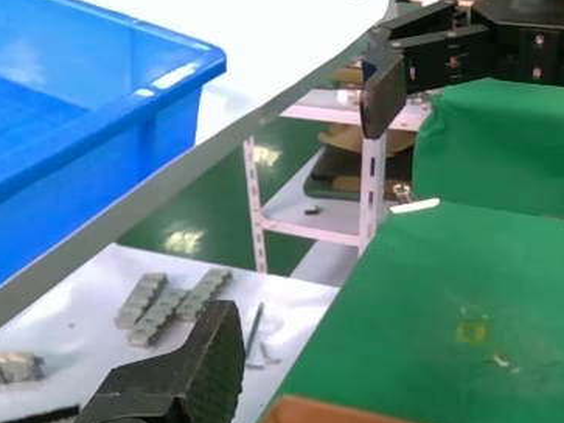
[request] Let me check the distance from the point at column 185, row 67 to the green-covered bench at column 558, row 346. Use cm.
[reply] Going straight from the point at column 185, row 67 to the green-covered bench at column 558, row 346 covers 48.8 centimeters.
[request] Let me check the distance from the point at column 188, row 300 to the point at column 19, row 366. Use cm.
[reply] Going straight from the point at column 188, row 300 to the point at column 19, row 366 covers 21.2 centimeters.
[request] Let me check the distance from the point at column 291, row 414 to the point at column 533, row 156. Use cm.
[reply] Going straight from the point at column 291, row 414 to the point at column 533, row 156 covers 99.7 centimeters.
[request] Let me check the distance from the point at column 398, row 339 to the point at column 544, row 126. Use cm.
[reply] Going straight from the point at column 398, row 339 to the point at column 544, row 126 covers 81.5 centimeters.
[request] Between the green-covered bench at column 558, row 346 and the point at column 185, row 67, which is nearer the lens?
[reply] Out of the point at column 185, row 67 and the green-covered bench at column 558, row 346, closest to the camera is the point at column 185, row 67.
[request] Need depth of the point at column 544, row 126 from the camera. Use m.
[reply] The depth of the point at column 544, row 126 is 1.337 meters.
